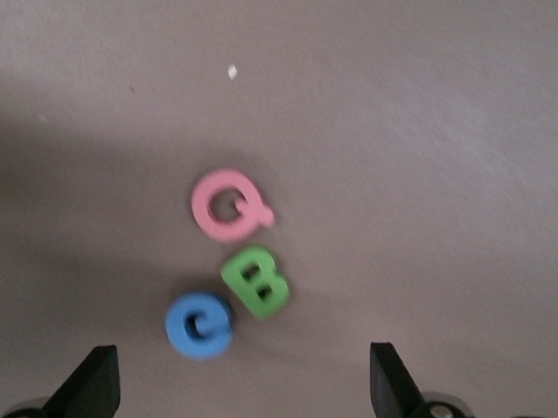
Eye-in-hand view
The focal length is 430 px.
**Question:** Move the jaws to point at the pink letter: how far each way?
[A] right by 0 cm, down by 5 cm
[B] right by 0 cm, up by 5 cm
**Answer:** [B] right by 0 cm, up by 5 cm

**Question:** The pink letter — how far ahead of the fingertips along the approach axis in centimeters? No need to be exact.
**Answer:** 4 cm.

